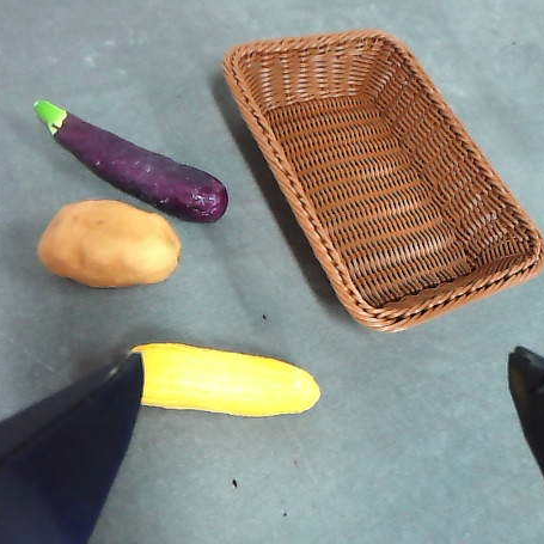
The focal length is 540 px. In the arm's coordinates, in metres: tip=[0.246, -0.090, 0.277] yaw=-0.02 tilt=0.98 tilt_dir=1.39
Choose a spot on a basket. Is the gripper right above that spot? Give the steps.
Basket: pixel (416, 230)
Going straight down, the gripper lands at: (233, 531)
Error right in the image ≈ 0.143 m
Error up in the image ≈ 0.253 m
Image right, in the arm's axes = (cos(yaw), sin(yaw)) = (cos(-0.02), sin(-0.02)) = (1.000, -0.020)
Image up, in the arm's axes = (-sin(yaw), cos(yaw)) = (0.020, 1.000)
Move = error right × image right + error up × image up = 0.143 × (1.000, -0.020) + 0.253 × (0.020, 1.000) = (0.148, 0.250) m
Target = tip + move = (0.246, -0.090) + (0.148, 0.250) = (0.394, 0.160) m
Length of the move = √(0.148² + 0.250²) = 0.291 m
Lined up (within 0.02 m)? 0.291 ≥ 0.02, so no
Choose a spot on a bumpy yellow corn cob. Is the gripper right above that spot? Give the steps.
Bumpy yellow corn cob: pixel (184, 376)
Going straight down, the gripper lands at: (233, 531)
Error right in the image ≈ -0.043 m
Error up in the image ≈ 0.081 m
Image right, in the arm's axes = (cos(yaw), sin(yaw)) = (cos(-0.02), sin(-0.02)) = (1.000, -0.020)
Image up, in the arm's axes = (-sin(yaw), cos(yaw)) = (0.020, 1.000)
Move = error right × image right + error up × image up = -0.043 × (1.000, -0.020) + 0.081 × (0.020, 1.000) = (-0.041, 0.082) m
Target = tip + move = (0.246, -0.090) + (-0.041, 0.082) = (0.205, -0.008) m
Length of the move = √((-0.041)² + 0.082²) = 0.092 m
Lined up (within 0.02 m)? 0.092 ≥ 0.02, so no
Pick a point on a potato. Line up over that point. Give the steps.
Potato: pixel (99, 242)
Going straight down, the gripper lands at: (233, 531)
Error right in the image ≈ -0.110 m
Error up in the image ≈ 0.163 m
Image right, in the arm's axes = (cos(yaw), sin(yaw)) = (cos(-0.02), sin(-0.02)) = (1.000, -0.020)
Image up, in the arm's axes = (-sin(yaw), cos(yaw)) = (0.020, 1.000)
Move = error right × image right + error up × image up = -0.110 × (1.000, -0.020) + 0.163 × (0.020, 1.000) = (-0.107, 0.165) m
Target = tip + move = (0.246, -0.090) + (-0.107, 0.165) = (0.139, 0.075) m
Length of the move = √((-0.107)² + 0.165²) = 0.197 m
Lined up before moving (within 0.02 m)? 0.197 ≥ 0.02, so no
